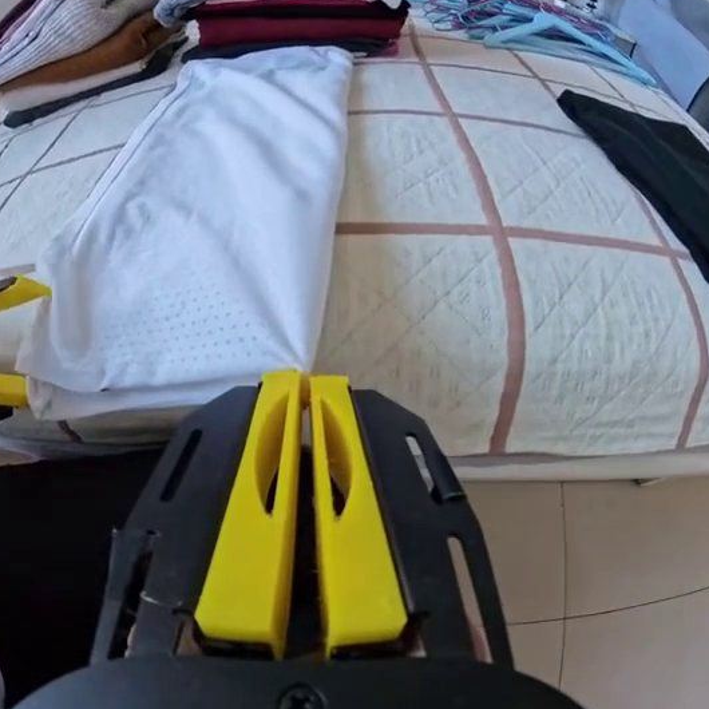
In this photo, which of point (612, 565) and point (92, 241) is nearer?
point (92, 241)

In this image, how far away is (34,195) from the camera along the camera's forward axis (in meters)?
0.373

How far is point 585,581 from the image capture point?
2.381ft

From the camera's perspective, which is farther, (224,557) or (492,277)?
(492,277)

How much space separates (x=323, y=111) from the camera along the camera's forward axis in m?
0.378

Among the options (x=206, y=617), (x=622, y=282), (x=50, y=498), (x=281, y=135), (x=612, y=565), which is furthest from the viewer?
(x=612, y=565)

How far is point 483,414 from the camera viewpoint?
0.290 m

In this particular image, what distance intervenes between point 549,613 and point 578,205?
862 mm

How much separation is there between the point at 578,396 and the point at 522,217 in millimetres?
165

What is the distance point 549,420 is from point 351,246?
215mm

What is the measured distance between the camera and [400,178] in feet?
1.128

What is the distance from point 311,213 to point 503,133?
0.289 metres

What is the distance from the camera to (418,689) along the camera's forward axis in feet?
0.130

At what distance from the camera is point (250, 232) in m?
0.282

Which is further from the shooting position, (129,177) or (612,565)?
(612,565)

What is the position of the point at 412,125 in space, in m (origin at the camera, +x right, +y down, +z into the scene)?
(0.072, -0.266, 0.399)

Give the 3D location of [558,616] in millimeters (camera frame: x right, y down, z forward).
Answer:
(519, 591, 688)

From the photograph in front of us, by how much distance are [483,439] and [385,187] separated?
238 millimetres

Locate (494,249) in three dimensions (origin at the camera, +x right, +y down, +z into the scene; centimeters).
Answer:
(11.7, -9.0, 30.3)

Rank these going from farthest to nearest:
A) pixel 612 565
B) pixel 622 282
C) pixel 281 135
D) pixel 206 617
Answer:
1. pixel 612 565
2. pixel 281 135
3. pixel 622 282
4. pixel 206 617

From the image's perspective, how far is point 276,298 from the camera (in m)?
0.257

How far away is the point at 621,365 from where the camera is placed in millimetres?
274
